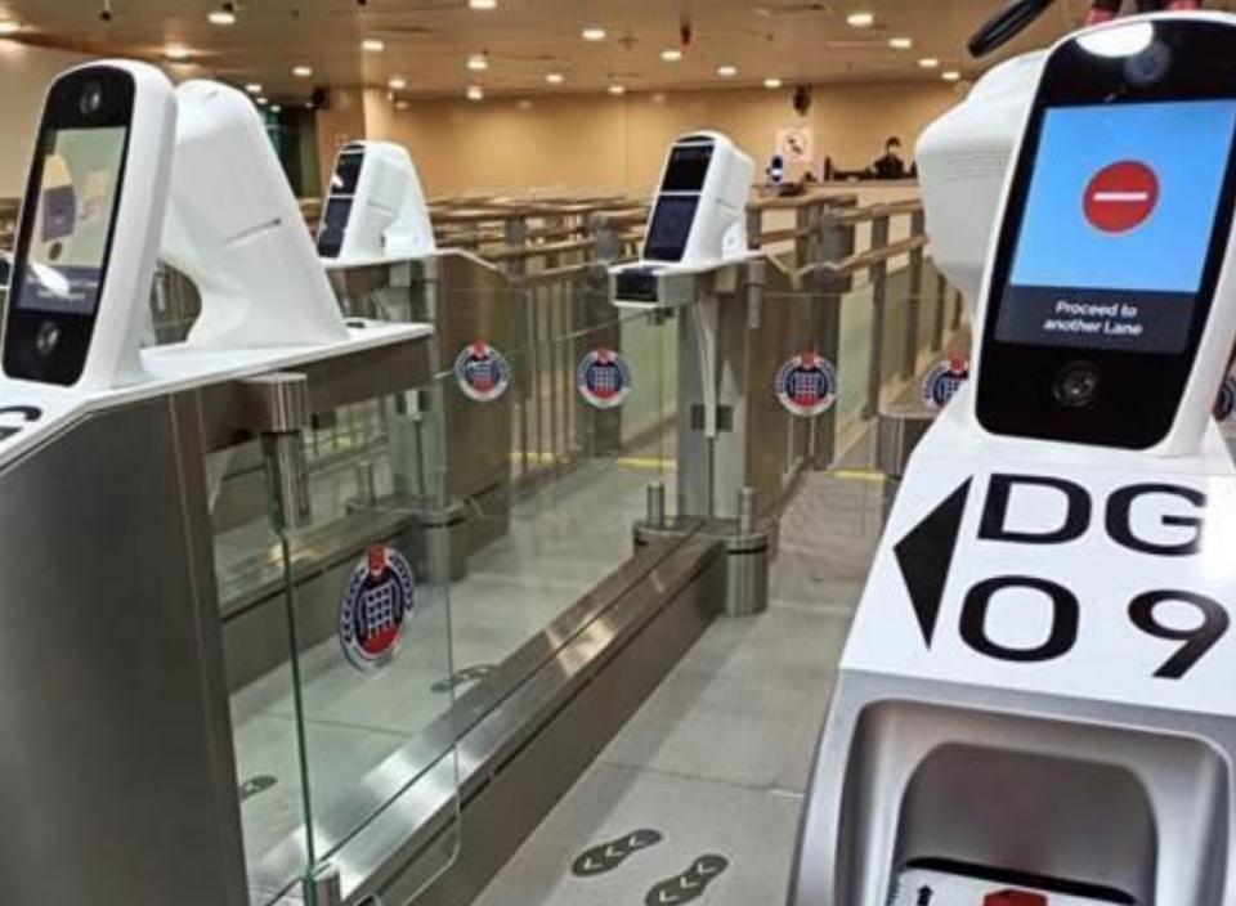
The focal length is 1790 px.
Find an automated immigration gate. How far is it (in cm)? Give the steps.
Position in the image: (715, 357)
Edge pixels: (695, 133), (742, 611)
Span in the image = √((742 - 695)² + (611 - 133)²) = 480 px
True span ≈ 127.6 cm
Depth = focal length · true span / span in the image = 1790 · 127.6 / 480 = 475.8 cm
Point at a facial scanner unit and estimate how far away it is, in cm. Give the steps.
Position in the image: (241, 229)
Edge pixels: (192, 83), (280, 345)
Span in the image = √((280 - 192)² + (345 - 83)²) = 276 px
True span ≈ 43.4 cm
Depth = focal length · true span / span in the image = 1790 · 43.4 / 276 = 281.5 cm
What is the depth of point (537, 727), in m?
3.662
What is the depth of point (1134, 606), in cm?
213.0
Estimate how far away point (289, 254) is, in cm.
284.0
